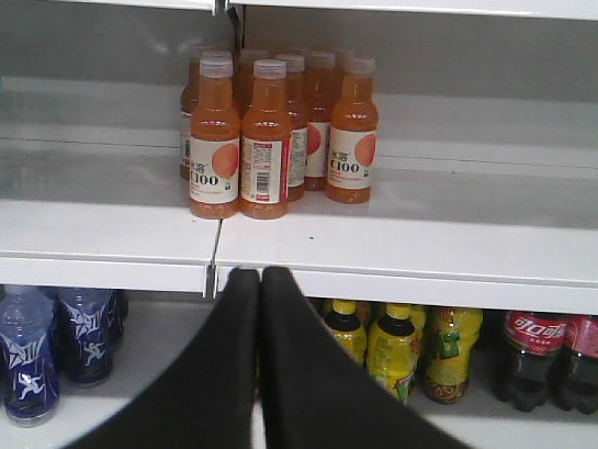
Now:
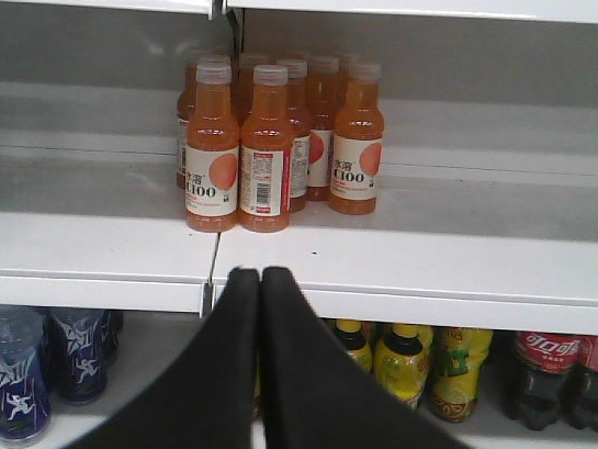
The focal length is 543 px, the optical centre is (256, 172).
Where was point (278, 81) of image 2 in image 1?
[277, 75]
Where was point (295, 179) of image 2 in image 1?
[293, 169]
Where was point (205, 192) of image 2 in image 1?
[208, 180]
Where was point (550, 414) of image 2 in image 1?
[538, 396]
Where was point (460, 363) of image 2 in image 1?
[451, 346]
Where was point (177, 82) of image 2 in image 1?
[180, 78]
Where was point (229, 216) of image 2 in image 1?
[231, 204]
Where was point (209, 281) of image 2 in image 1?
[211, 263]
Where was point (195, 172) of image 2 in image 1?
[199, 162]
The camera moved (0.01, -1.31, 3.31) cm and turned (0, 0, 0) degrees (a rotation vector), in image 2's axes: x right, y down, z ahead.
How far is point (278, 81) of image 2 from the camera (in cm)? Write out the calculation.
In image 1: (277, 75)
Lens distortion: small
Corrected for the turn = (277, 75) rotated by (0, 0, 0) degrees = (277, 75)
Parallax in y = 75 - 81 = -6 px, too small to triangulate
Depth ≈ 61.1 cm
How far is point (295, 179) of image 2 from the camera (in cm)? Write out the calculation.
In image 1: (293, 169)
Lens distortion: small
Corrected for the turn = (293, 169) rotated by (0, 0, 0) degrees = (293, 169)
Parallax in y = 169 - 179 = -10 px
Pixels from centre = 169 - 172 = -3 px
Depth = (focal length · move down - pixels from centre · move ahead) / parallax = (543 · (-1.31) - (-3) · 3.31) / (-10) = (-711.33 - (-9.93)) / (-10) = -701.4 / (-10) = 70.1 cm
